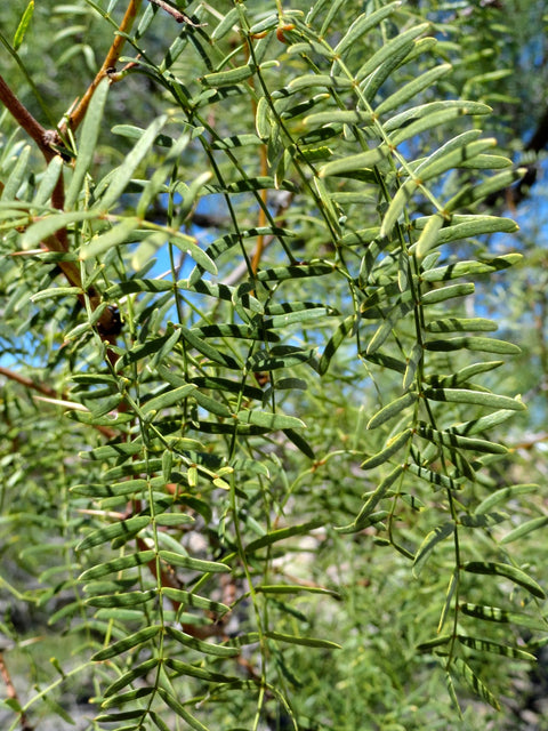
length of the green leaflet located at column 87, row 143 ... 2.6 cm
